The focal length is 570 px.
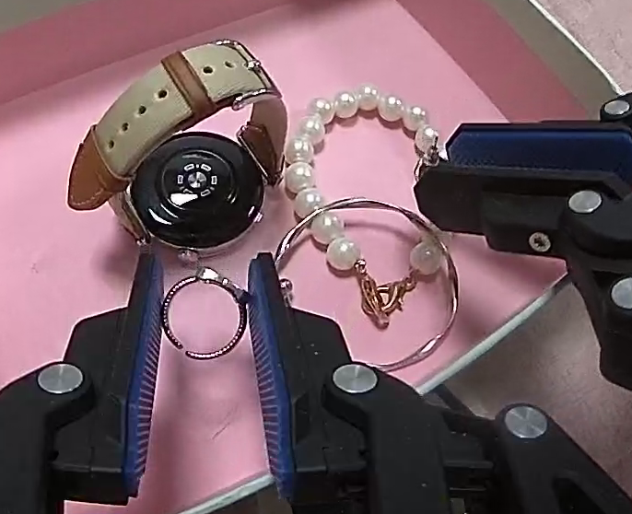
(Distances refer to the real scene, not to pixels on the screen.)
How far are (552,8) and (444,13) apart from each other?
0.252 feet

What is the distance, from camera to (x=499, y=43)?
182 millimetres

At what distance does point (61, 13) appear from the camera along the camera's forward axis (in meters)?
0.15

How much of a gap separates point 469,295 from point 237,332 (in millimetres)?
70

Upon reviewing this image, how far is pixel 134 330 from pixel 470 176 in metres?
0.08

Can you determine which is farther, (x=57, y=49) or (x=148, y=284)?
(x=57, y=49)

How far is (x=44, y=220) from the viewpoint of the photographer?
0.510 feet

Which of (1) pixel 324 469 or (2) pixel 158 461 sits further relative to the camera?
(2) pixel 158 461

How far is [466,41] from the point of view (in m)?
0.20

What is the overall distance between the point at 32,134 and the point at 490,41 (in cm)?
16.2

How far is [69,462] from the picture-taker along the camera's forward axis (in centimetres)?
6.9

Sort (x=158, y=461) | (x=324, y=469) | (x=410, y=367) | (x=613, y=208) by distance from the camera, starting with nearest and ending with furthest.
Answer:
1. (x=324, y=469)
2. (x=613, y=208)
3. (x=158, y=461)
4. (x=410, y=367)

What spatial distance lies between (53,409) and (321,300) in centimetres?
9.8

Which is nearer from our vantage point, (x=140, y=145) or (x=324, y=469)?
(x=324, y=469)

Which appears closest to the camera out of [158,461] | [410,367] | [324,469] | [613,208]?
[324,469]

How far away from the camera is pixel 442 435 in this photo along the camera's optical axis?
8.3 cm

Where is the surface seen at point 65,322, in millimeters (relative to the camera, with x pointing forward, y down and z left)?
(145, 20, 67)

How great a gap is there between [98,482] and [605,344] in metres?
0.08

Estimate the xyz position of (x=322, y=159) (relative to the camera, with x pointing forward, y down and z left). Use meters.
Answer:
(0.181, -0.031, -0.002)

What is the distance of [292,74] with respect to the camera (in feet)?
0.64

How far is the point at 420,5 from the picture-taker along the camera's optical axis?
208 mm

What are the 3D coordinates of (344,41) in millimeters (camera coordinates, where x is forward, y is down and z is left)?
(204, -80, -12)

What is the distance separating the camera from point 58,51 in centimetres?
16.1
